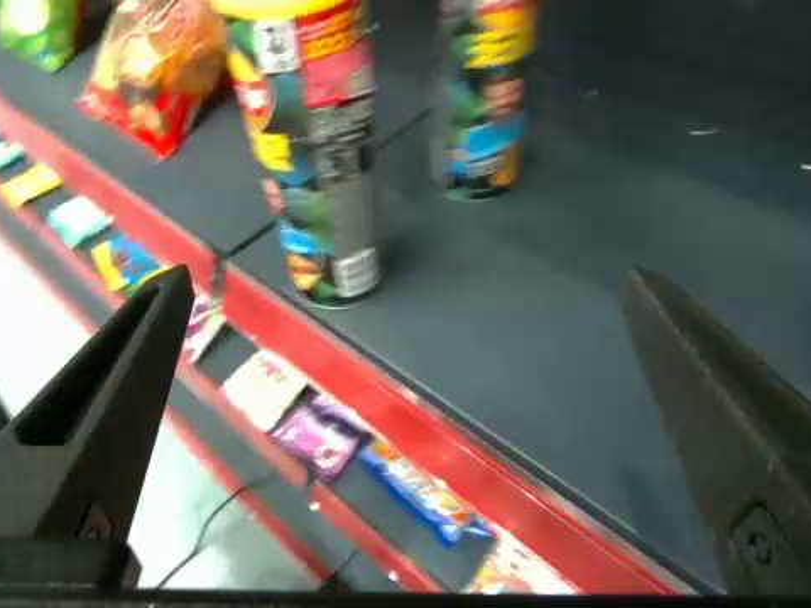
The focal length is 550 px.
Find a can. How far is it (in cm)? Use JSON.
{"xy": [487, 26], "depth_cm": 32.8}
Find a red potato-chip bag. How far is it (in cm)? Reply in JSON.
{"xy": [156, 75], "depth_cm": 51.2}
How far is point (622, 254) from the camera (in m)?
0.384
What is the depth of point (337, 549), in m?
1.056
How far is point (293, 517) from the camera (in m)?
1.108
